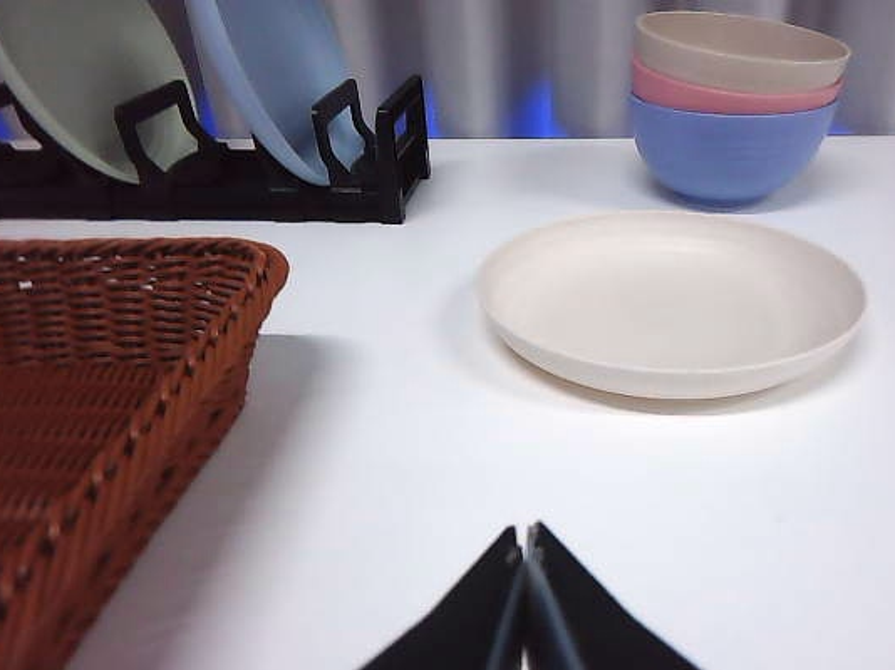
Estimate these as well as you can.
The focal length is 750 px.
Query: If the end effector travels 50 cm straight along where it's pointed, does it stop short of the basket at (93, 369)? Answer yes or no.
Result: no
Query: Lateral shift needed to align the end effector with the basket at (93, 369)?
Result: 20.9 cm to the left
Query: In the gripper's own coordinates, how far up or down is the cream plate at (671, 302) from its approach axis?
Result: 3.0 cm down
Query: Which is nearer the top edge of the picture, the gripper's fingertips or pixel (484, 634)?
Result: the gripper's fingertips
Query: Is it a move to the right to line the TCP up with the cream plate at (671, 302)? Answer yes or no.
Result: yes
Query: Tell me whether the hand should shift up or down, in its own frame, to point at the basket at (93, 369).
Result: down
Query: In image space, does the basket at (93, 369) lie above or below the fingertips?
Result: above
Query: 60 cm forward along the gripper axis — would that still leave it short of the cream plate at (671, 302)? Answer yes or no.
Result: no
